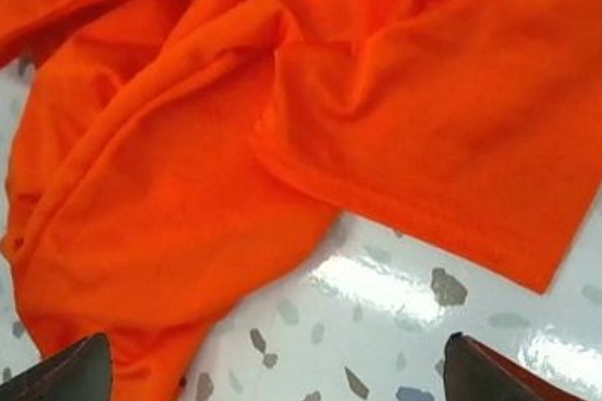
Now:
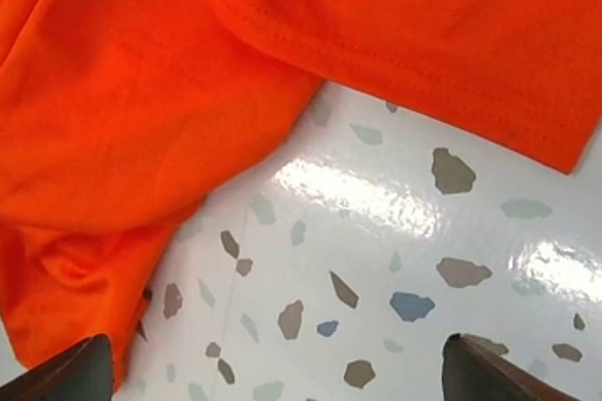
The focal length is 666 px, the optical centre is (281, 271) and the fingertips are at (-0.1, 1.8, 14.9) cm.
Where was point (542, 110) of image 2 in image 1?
[519, 243]
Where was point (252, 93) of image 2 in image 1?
[283, 218]
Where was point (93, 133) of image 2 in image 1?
[148, 245]
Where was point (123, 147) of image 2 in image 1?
[172, 257]
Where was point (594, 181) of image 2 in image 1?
[562, 300]
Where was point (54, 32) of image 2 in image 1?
[122, 164]
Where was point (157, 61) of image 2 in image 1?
[205, 190]
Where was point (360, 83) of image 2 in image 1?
[372, 214]
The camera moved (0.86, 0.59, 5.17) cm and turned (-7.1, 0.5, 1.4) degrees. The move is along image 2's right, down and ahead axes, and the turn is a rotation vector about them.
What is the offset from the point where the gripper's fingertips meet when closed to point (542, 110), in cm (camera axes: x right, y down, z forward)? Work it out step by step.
Same point in image 1: (519, 243)
Lens distortion: small
Without the rotation = (519, 243) rotated by (7.1, -0.5, -1.4) degrees = (514, 154)
Parallax in y = 154 − 110 = 44 px
Pixels from centre = 154 − 271 = -117 px
Depth = (focal length × move down − pixels from centre × move ahead) ÷ parallax = (666 × 0.59 − (-117) × 5.17) ÷ 44 = (392.94 − (-604.89)) ÷ 44 = 997.83 ÷ 44 = 22.7 cm
Right of the camera = (x − centre x) × depth ÷ focal length = (542 − 281) × 22.7 ÷ 666 = 8.9 cm
Down from the camera = (y − centre y) × depth ÷ focal length = (110 − 271) × 22.7 ÷ 666 = -5.5 cm
Offset = (right, down, depth) − fingertips = (8.9, -5.5, 22.7) − (-0.1, 1.8, 14.9) = (9.0, -7.3, 7.8) cm
Between the fingers? no
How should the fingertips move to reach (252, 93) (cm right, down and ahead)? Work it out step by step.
Same point in image 1: (283, 218)
Lens distortion: small
Without the rotation = (283, 218) rotated by (7.1, -0.5, -1.4) degrees = (275, 134)
Parallax in y = 134 − 93 = 41 px
Pixels from centre = 134 − 271 = -137 px
Depth = (focal length × move down − pixels from centre × move ahead) ÷ parallax = (666 × 0.59 − (-137) × 5.17) ÷ 41 = (392.94 − (-708.29)) ÷ 41 = 1101.23 ÷ 41 = 26.9 cm
Right of the camera = (x − centre x) × depth ÷ focal length = (252 − 281) × 26.9 ÷ 666 = -1.2 cm
Down from the camera = (y − centre y) × depth ÷ focal length = (93 − 271) × 26.9 ÷ 666 = -7.2 cm
Offset = (right, down, depth) − fingertips = (-1.2, -7.2, 26.9) − (-0.1, 1.8, 14.9) = (-1.1, -9.0, 12.0) cm
Between the fingers? no
